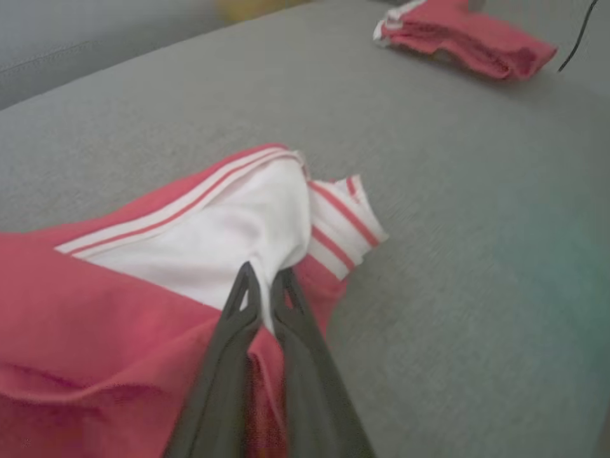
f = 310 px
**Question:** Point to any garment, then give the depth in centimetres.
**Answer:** (215, 236), 12.7 centimetres

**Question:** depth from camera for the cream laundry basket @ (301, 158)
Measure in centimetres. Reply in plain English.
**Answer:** The camera can't see the cream laundry basket from here.

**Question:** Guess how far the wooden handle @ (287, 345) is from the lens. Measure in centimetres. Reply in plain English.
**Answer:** The camera can't see the wooden handle from here.

